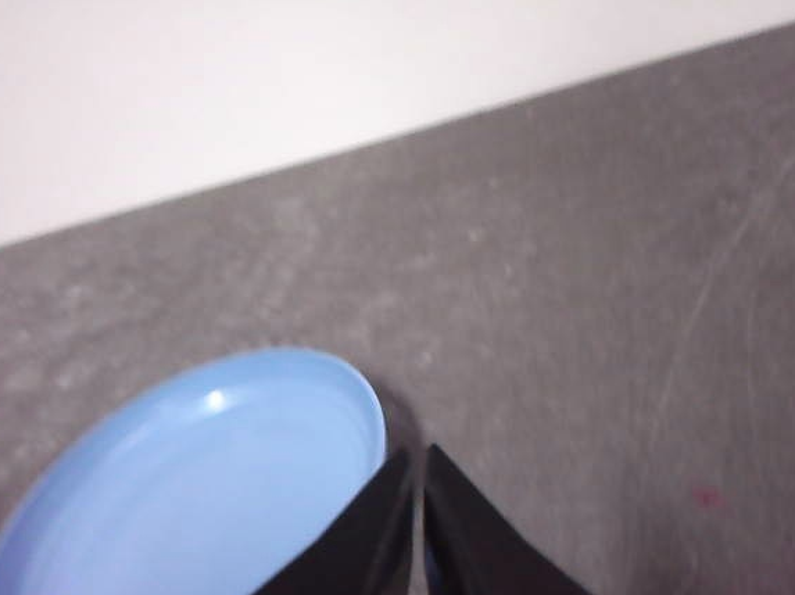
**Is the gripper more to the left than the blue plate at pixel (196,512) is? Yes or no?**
No

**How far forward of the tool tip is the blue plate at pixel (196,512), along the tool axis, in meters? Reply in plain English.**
Projected onto the approach axis, the distance from the fingertips to the blue plate at pixel (196,512) comes to 0.156 m.

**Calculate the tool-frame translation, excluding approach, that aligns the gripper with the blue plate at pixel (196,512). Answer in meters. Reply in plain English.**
To line the gripper up with the blue plate at pixel (196,512) in its own frame, it should move 0.111 m left and 0.134 m down.

